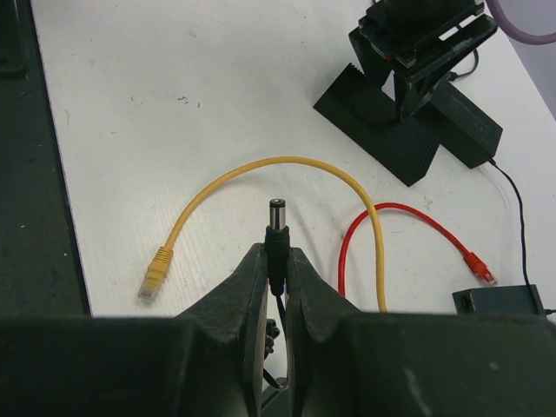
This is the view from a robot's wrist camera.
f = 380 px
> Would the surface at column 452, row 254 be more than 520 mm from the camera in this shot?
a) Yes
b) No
b
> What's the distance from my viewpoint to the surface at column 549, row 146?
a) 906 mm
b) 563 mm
b
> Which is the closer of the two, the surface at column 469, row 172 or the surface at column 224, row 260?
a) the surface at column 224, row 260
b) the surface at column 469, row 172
a
